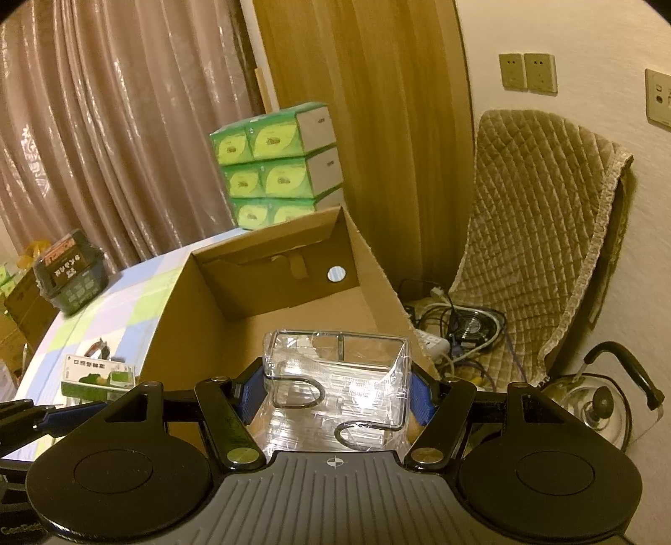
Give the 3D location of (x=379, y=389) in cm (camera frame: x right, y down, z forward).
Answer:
(1.9, 4.0, 12.2)

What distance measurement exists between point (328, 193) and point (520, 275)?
456 millimetres

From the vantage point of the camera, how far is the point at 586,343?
1.725 feet

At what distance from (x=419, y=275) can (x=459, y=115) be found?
494 mm

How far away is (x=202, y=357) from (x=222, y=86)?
4.454 ft

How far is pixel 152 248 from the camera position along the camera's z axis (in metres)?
1.471

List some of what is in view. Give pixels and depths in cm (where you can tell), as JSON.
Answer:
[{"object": "clear plastic container", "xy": [339, 377]}, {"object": "quilted chair cover", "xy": [541, 235], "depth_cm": 52.6}, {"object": "dark basket", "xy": [69, 275], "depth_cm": 56.3}, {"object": "kettle", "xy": [604, 403]}]

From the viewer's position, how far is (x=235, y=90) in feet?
3.881

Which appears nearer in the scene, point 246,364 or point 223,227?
point 246,364

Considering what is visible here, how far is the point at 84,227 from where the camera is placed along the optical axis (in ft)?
4.254

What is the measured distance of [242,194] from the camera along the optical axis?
0.648 meters

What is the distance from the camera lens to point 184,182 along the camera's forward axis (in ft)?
4.611

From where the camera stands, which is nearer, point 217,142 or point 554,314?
point 554,314

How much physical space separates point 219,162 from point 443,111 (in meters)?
0.567

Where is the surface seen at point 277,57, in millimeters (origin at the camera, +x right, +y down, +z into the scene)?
(-120, -507, 541)

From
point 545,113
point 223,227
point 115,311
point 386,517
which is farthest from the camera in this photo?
point 223,227

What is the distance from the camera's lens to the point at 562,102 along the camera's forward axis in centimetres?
39.8

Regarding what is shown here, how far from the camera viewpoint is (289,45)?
20.84 inches
